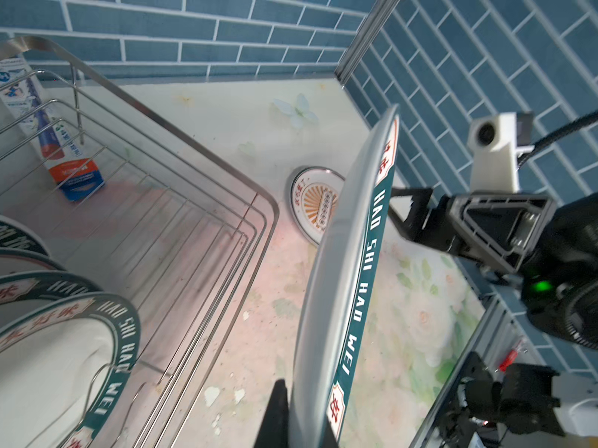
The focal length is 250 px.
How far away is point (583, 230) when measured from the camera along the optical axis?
0.767ft

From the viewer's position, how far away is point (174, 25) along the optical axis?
42.4 centimetres

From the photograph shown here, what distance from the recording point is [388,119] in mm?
116

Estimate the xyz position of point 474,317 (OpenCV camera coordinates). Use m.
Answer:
(0.422, 0.213, 0.601)

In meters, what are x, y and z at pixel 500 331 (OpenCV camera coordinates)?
(0.501, 0.251, 0.621)

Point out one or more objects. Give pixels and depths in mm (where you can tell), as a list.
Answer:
- white plate (347, 271): 80 mm
- orange sunburst plate (314, 202): 493 mm
- silver wire dish rack (215, 217)

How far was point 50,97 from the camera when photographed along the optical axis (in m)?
0.356

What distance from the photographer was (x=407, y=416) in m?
0.406

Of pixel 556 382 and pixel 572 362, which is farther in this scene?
pixel 572 362

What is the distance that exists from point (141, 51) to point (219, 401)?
512 millimetres

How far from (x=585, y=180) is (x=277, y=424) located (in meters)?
0.744

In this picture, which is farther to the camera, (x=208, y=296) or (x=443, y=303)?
(x=443, y=303)

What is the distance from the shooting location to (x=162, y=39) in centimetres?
43.0

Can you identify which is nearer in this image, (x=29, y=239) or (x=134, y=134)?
(x=29, y=239)

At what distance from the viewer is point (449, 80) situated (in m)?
0.635

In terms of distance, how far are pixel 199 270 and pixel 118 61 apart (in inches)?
13.68

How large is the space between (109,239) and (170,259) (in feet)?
0.248

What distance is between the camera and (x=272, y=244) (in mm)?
422
